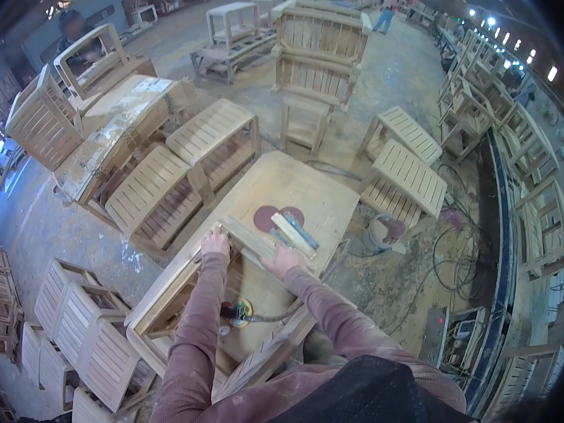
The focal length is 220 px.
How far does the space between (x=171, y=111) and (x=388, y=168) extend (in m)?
1.288

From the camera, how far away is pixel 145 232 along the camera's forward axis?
1198mm

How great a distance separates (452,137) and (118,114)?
2.905 metres

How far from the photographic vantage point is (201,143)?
1.088 metres

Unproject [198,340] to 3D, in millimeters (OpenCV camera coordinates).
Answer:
(-143, 227, 312)

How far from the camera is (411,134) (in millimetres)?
1218

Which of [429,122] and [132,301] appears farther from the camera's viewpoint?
[429,122]

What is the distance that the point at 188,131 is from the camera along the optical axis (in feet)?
3.661

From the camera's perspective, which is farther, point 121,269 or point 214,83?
point 214,83

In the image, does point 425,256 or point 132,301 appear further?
point 425,256

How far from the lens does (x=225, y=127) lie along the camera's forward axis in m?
1.139

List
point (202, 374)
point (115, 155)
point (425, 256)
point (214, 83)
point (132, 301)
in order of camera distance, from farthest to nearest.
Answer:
point (214, 83), point (425, 256), point (132, 301), point (115, 155), point (202, 374)

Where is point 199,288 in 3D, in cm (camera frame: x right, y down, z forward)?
(-17.3, 16.4, 41.8)

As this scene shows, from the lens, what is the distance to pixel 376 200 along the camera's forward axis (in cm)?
139.1

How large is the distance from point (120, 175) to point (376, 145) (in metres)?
2.163

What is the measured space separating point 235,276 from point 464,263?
1.809 meters

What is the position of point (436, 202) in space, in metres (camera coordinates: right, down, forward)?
(0.907, -0.054, 1.035)

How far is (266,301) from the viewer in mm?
794

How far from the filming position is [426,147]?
118.9 centimetres

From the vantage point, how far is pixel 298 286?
1.520 ft

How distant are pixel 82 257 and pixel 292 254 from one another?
1782mm

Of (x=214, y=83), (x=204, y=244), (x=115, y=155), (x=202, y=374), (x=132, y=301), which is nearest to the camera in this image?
(x=202, y=374)

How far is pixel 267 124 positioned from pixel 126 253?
1.526m
